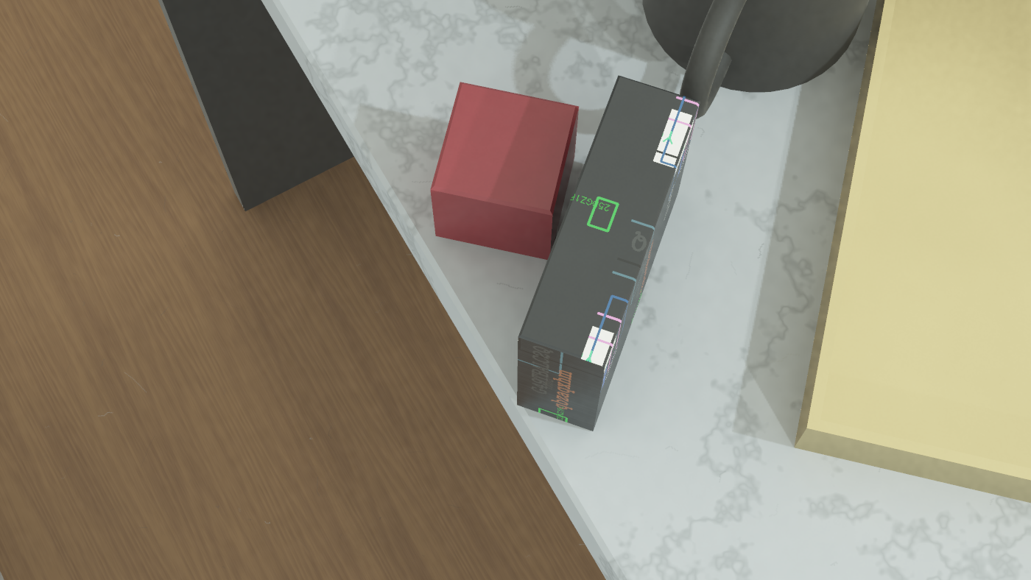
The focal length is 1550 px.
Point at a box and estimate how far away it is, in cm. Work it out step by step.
Pixel: (604, 252)
Endpoints: (545, 414), (660, 89)
Span in the image = √((660 − 545)² + (414 − 89)²) = 345 px
Physical span ≈ 11.7 cm
Depth = focal length × physical span / span in the image = 1550 × 11.7 / 345 = 52.6 cm
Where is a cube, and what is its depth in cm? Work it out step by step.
Pixel: (504, 170)
Endpoints: (486, 246), (519, 94)
Span in the image = √((519 − 486)² + (246 − 94)²) = 156 px
Physical span ≈ 5.6 cm
Depth = focal length × physical span / span in the image = 1550 × 5.6 / 156 = 55.6 cm
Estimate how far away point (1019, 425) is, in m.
0.535
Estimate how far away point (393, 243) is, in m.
1.282
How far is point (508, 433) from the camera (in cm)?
122.4
